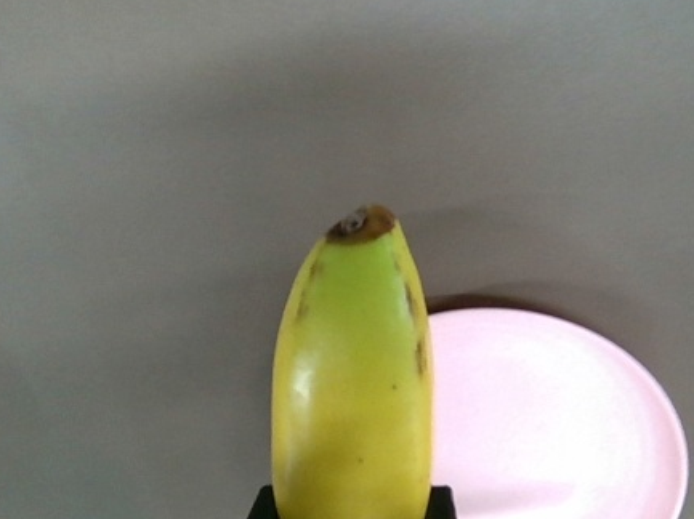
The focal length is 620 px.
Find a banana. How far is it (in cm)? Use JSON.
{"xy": [351, 374], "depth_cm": 12.8}
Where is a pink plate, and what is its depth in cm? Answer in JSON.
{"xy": [561, 454], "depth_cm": 31.7}
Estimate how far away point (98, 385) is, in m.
0.326
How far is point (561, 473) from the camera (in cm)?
32.1
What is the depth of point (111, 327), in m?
0.311
